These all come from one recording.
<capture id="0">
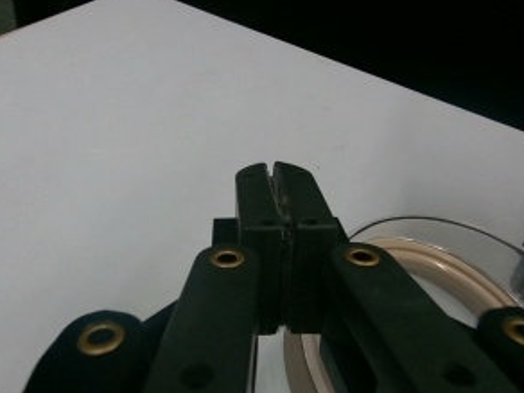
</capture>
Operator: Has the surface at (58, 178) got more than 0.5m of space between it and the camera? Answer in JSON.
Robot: {"answer": false}
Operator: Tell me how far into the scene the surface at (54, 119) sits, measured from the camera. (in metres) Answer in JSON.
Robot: {"answer_m": 0.278}
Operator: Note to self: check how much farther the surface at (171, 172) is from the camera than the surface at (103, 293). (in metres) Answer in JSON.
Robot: {"answer_m": 0.072}
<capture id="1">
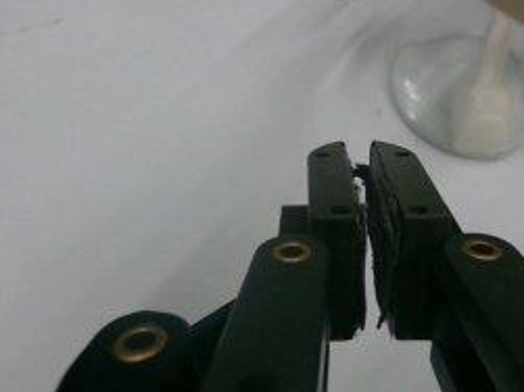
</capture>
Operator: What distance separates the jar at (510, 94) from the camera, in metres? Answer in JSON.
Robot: {"answer_m": 0.166}
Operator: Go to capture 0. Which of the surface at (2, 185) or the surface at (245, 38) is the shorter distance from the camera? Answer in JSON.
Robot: {"answer": "surface at (2, 185)"}
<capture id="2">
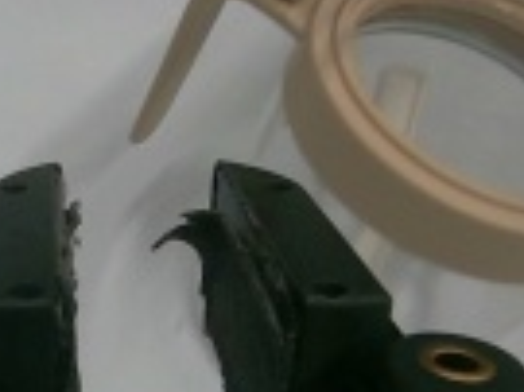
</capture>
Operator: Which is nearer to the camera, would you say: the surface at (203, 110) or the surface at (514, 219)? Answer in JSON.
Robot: {"answer": "surface at (514, 219)"}
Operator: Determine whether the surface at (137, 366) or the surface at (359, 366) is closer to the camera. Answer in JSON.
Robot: {"answer": "surface at (359, 366)"}
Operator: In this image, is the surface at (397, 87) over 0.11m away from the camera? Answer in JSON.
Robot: {"answer": true}
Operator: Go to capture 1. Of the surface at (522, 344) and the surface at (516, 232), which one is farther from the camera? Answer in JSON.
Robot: {"answer": "surface at (516, 232)"}
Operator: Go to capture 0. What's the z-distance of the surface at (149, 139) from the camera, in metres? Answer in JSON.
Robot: {"answer_m": 0.287}
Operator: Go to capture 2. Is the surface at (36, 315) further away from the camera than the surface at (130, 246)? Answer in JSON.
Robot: {"answer": false}
